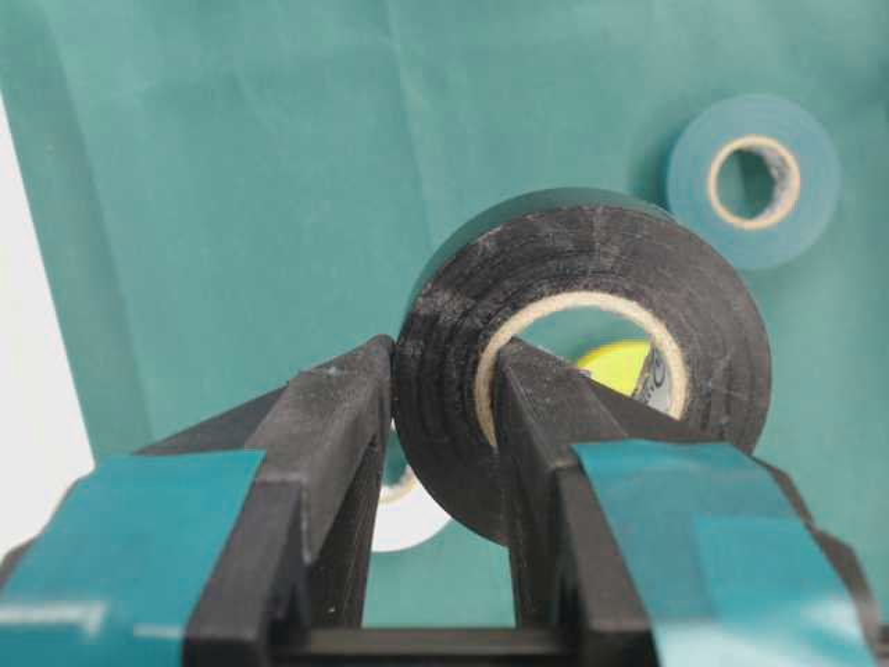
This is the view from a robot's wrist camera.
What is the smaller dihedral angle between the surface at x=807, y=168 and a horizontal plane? About 1°.
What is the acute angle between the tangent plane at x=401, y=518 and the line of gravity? About 89°.
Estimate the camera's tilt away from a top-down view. About 5°.
